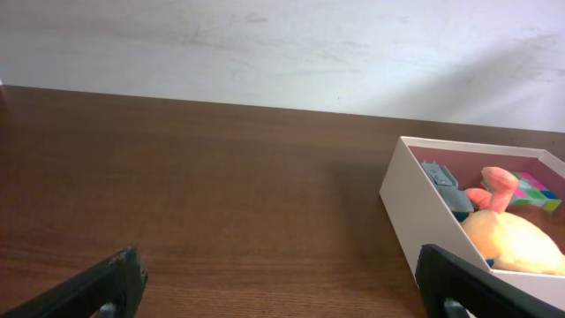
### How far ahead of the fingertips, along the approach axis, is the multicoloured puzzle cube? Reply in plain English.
Depth-wise, along the approach, the multicoloured puzzle cube lies in front of the fingers by 216 millimetres.

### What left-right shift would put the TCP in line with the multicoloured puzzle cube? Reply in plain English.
The side-to-side move that centers the gripper on the multicoloured puzzle cube is 297 millimetres right.

